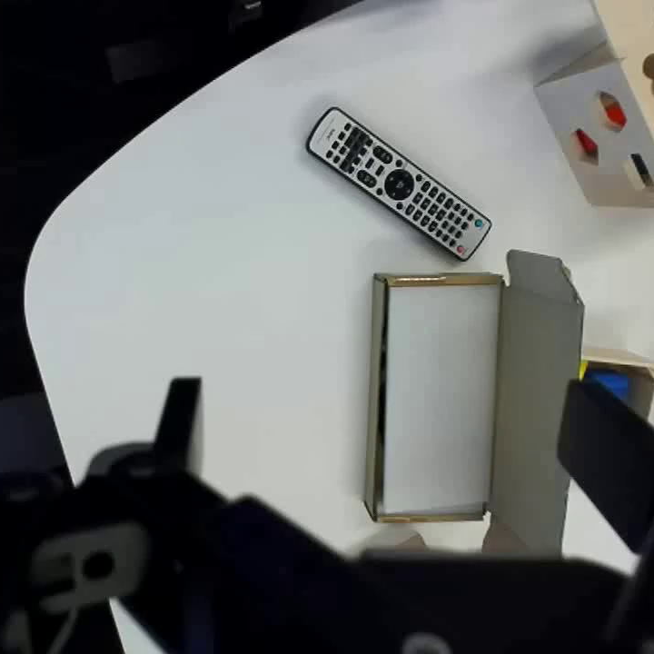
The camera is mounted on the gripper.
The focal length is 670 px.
Is the measured width of the remote control above 2 centimetres?
=> yep
Would moving the box at x=473, y=334 left or right bring it to the horizontal centre of the image?
=> left
In image coordinates, must the box at x=473, y=334 move up or down to reach the remote control?
=> up
The box at x=473, y=334: which way does the remote control have to move to get there, right or left?
=> right
